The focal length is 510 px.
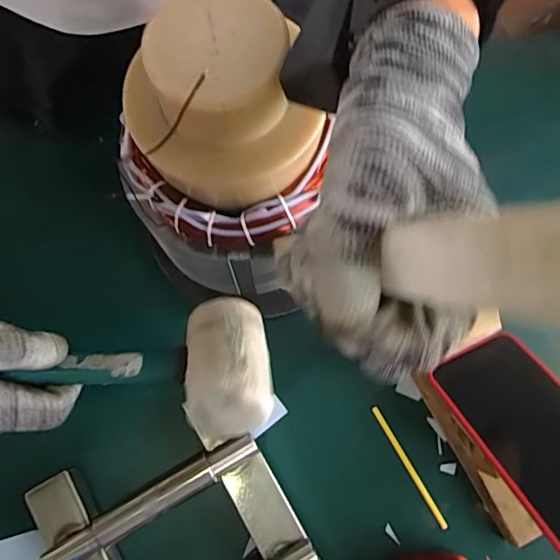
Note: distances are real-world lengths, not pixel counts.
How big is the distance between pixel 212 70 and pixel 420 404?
1.076 feet

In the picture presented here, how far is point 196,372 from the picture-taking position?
280 millimetres

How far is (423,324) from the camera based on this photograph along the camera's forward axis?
0.15 metres

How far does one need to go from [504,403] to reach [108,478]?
0.33 m

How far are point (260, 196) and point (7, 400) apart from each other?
0.562 feet

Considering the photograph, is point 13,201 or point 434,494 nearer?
point 434,494

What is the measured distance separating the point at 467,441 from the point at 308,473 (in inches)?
5.15

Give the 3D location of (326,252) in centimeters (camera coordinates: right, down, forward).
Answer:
(1.3, -0.8, 14.0)

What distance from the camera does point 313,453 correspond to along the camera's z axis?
43.2 centimetres

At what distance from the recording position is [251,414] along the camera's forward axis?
10.83 inches

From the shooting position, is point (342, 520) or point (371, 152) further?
point (342, 520)

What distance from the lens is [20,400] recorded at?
256 millimetres

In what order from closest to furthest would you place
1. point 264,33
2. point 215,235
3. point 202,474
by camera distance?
point 264,33 → point 215,235 → point 202,474

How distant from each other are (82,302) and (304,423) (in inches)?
9.44

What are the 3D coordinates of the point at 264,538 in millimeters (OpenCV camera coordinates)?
(-12, 200, 396)

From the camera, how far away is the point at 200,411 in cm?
27.1

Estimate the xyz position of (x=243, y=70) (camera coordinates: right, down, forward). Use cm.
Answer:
(-1.8, -10.0, 24.4)

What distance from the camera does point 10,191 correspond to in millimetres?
510

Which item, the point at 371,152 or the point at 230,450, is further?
the point at 230,450

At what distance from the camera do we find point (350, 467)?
43.4 centimetres

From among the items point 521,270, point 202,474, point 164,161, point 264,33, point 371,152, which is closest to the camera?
point 521,270

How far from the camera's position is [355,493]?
42.8cm

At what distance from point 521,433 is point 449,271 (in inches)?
13.61
